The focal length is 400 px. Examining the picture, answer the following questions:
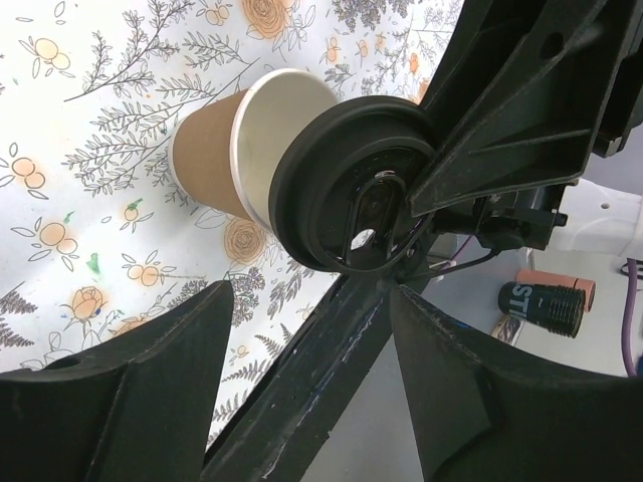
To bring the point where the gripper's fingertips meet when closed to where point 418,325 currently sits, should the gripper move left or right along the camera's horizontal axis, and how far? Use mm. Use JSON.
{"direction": "right", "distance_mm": 30}

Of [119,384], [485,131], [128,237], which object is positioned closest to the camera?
[119,384]

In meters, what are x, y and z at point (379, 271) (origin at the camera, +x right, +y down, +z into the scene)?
(0.032, 0.013, 0.193)

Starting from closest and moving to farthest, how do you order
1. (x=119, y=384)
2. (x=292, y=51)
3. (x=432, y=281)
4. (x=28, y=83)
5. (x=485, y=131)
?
1. (x=119, y=384)
2. (x=485, y=131)
3. (x=28, y=83)
4. (x=292, y=51)
5. (x=432, y=281)

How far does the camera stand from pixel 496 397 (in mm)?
61

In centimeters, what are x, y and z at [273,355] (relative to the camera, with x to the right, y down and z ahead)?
(-3.5, 9.7, 34.3)

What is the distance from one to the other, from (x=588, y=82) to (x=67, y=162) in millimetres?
249

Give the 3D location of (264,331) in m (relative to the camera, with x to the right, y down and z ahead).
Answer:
(-0.041, 0.073, 0.331)

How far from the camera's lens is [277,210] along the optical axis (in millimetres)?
167

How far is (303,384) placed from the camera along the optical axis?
379 mm

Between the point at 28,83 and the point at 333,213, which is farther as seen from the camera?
the point at 28,83

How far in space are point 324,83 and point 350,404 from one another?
13.74 inches

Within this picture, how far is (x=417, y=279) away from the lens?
0.507m

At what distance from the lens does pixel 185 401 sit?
0.096 meters

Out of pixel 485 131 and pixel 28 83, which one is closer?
pixel 485 131

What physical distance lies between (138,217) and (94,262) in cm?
3.6

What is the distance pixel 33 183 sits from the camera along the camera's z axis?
201 millimetres

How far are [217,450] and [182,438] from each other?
25.6 centimetres

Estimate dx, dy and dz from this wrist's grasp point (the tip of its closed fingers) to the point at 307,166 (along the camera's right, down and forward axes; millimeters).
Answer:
(-1, -49, 9)

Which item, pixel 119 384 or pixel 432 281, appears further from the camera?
pixel 432 281

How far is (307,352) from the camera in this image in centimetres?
37.9

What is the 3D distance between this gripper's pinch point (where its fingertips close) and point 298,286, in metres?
0.206

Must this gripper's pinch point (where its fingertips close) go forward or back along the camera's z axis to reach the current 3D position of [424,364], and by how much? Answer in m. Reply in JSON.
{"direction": "back", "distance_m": 0.048}

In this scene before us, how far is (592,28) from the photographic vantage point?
5.56 inches

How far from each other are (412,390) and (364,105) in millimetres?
105

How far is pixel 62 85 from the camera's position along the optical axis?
20.5 centimetres

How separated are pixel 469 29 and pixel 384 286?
322 mm
